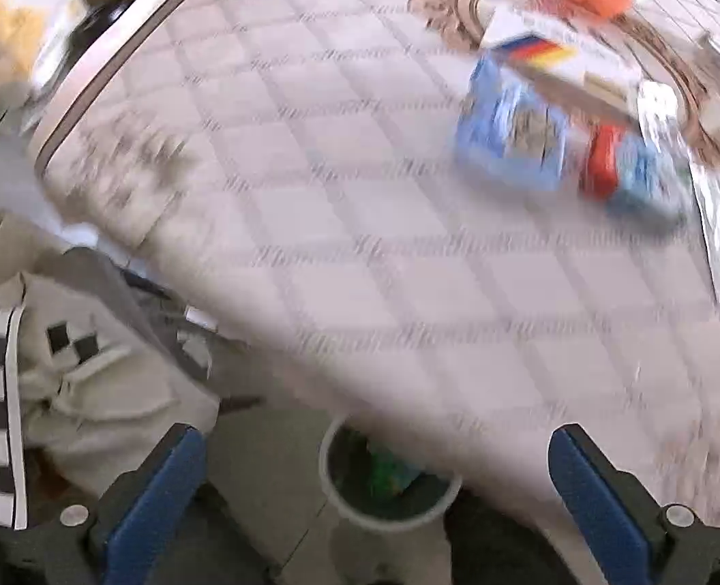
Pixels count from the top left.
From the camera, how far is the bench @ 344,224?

It's 10.3 inches away.

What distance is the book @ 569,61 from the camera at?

Estimated at 11.2 inches.

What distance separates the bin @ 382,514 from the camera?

About 26.5 inches.

